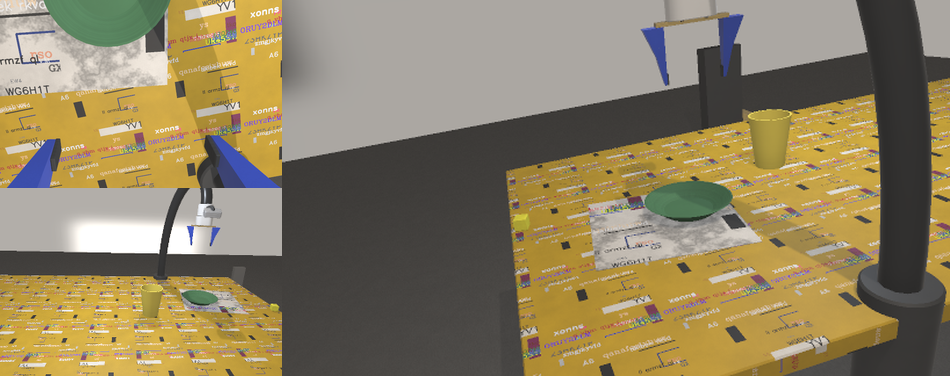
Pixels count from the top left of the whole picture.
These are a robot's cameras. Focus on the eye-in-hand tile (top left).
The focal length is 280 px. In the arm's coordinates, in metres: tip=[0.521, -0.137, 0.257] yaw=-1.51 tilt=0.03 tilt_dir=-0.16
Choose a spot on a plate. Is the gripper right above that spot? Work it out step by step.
Plate: at (106, 3)
Going straight down, the gripper lands at: (119, 37)
Offset right in the picture: about -0.015 m
Offset up in the picture: about 0.043 m
Picture right, in the arm's axes = (cos(yaw), sin(yaw)) = (cos(-1.51), sin(-1.51)) = (0.061, -0.998)
Picture up, in the arm's axes = (-sin(yaw), cos(yaw)) = (0.998, 0.061)
Move = offset right * picture right + offset up * picture up = -0.015 * (0.061, -0.998) + 0.043 * (0.998, 0.061) = (0.042, 0.018) m
Target = tip + move = (0.521, -0.137) + (0.042, 0.018) = (0.563, -0.119) m
Length of the move = sqrt(0.042^2 + 0.018^2) = 0.046 m
Lined up (within 0.02 m)? 0.046 >= 0.02, so no
